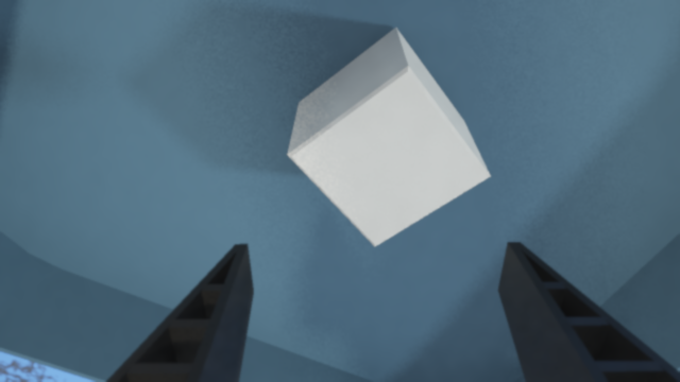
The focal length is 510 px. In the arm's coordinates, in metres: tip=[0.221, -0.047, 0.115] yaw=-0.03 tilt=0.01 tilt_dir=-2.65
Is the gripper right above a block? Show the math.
Block: at (385, 141)
Going straight down, the gripper lands at: (369, 173)
Offset right in the image ≈ 0.005 m
Offset up in the image ≈ 0.012 m
Image right, in the arm's axes = (cos(yaw), sin(yaw)) = (cos(-0.03), sin(-0.03)) = (1.000, -0.030)
Image up, in the arm's axes = (-sin(yaw), cos(yaw)) = (0.030, 1.000)
Move = offset right · image right + offset up · image up = 0.005 · (1.000, -0.030) + 0.012 · (0.030, 1.000) = (0.005, 0.012) m
Goal = tip + move = (0.221, -0.047) + (0.005, 0.012) = (0.226, -0.035) m
Length of the move = √(0.005² + 0.012²) = 0.013 m
Lined up (within 0.02 m)? 0.013 < 0.02, so yes
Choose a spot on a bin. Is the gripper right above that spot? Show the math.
Bin: at (206, 170)
Going straight down, the gripper lands at: (369, 173)
Offset right in the image ≈ -0.070 m
Offset up in the image ≈ -0.025 m
Image right, in the arm's axes = (cos(yaw), sin(yaw)) = (cos(-0.03), sin(-0.03)) = (1.000, -0.030)
Image up, in the arm's axes = (-sin(yaw), cos(yaw)) = (0.030, 1.000)
Move = offset right · image right + offset up · image up = -0.070 · (1.000, -0.030) + (-0.025) · (0.030, 1.000) = (-0.071, -0.023) m
Goal = tip + move = (0.221, -0.047) + (-0.071, -0.023) = (0.150, -0.070) m
Length of the move = √((-0.071)² + (-0.023)²) = 0.075 m
Lined up (within 0.02 m)? 0.075 ≥ 0.02, so no
